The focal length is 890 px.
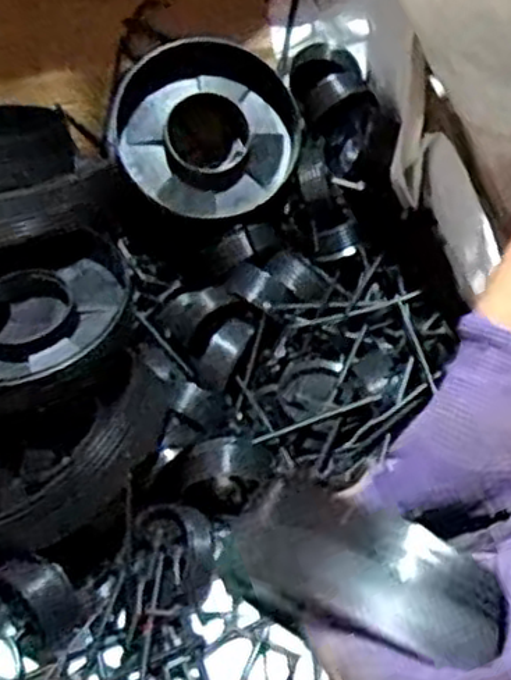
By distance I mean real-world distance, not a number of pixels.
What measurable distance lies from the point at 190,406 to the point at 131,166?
0.208 metres

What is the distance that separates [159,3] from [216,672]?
55.0 centimetres

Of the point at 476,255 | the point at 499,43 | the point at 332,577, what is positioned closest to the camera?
the point at 332,577

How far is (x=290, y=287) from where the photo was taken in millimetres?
729

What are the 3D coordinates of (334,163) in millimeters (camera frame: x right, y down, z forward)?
(71, -160, 789)

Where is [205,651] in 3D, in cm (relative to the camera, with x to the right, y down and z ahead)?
(-3.0, 20.5, 63.1)

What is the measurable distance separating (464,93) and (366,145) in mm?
167

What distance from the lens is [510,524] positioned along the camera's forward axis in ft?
1.252

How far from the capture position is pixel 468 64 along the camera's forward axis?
553 millimetres

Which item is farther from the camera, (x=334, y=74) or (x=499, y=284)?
(x=334, y=74)

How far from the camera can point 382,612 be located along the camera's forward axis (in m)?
0.319

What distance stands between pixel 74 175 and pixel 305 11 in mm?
267

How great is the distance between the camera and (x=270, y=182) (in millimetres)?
766

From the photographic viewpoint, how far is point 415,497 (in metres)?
0.366

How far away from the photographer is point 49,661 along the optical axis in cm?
65.4

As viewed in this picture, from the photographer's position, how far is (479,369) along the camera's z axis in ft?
1.187

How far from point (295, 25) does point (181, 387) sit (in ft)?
1.160

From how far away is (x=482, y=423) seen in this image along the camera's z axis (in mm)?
359

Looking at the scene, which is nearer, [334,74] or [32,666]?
[32,666]

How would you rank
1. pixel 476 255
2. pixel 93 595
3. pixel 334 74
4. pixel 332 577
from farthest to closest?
1. pixel 334 74
2. pixel 93 595
3. pixel 476 255
4. pixel 332 577

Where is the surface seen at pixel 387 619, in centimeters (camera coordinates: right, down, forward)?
(4.7, 9.6, 31.7)

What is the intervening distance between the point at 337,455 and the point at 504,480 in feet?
0.918

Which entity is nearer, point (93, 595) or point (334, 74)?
point (93, 595)
